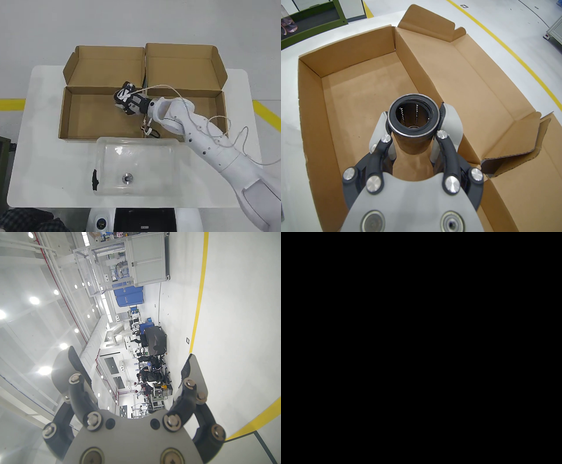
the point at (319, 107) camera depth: 0.20 metres
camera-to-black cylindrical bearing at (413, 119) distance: 0.14 metres
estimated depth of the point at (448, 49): 0.29 metres
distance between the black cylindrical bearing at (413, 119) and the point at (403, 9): 1.99 metres
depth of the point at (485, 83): 0.28 metres
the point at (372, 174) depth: 0.06 metres
